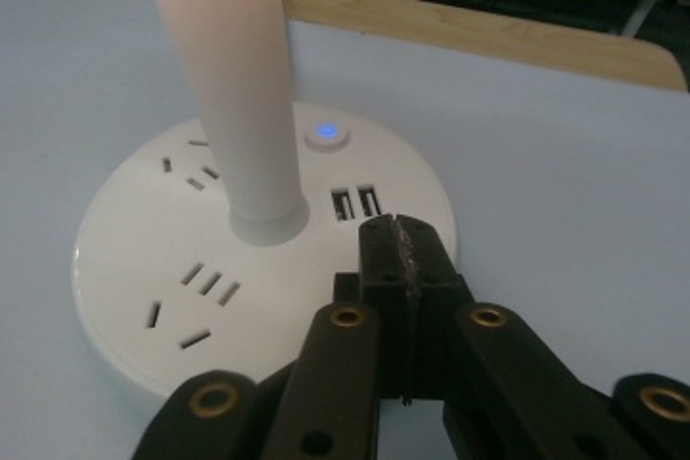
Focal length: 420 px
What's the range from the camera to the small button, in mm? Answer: 150
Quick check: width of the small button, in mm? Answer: 14
